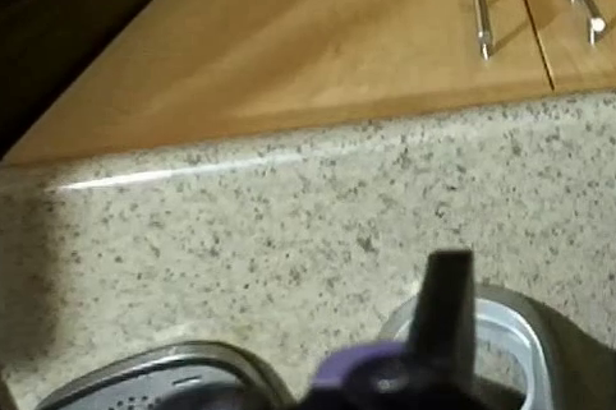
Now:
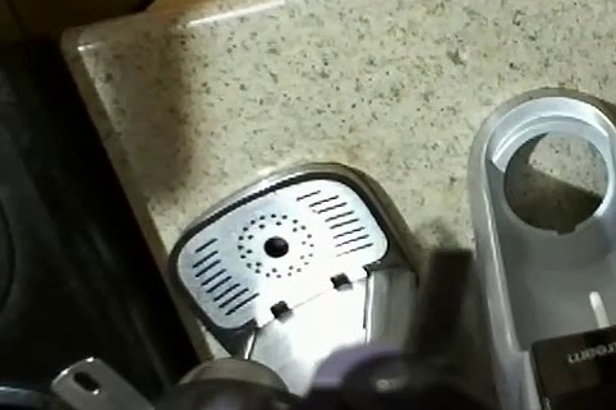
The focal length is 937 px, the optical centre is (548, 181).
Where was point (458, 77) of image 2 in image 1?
[368, 264]
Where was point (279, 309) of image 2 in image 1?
out of view
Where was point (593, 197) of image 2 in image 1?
[513, 394]
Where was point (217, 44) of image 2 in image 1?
[91, 213]
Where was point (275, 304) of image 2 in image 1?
out of view
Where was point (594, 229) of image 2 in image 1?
out of view
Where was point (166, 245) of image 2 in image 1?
out of view
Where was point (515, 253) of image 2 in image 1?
out of view
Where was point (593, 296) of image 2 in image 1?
out of view
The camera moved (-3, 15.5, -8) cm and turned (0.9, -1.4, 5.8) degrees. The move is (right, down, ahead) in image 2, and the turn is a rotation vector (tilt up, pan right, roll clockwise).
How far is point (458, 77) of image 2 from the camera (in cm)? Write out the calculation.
Match in image 1: (368, 264)
Lens distortion: small
Without the rotation = (368, 264) rotated by (-0.9, 1.4, -5.8) degrees = (401, 295)
Shift in y = 295 - 77 = 218 px
Pixels from centre = 295 - 181 = 114 px
Depth = (focal length * move down - pixels from centre * move ahead) / shift = (937 * 15.5 - 114 * (-8)) / 218 = (14523.5 - (-912)) / 218 = 15435.5 / 218 = 70.8 cm
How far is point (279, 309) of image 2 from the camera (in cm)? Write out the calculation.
Match in image 1: out of view, so can't triangulate
Estimated depth: about 74.2 cm
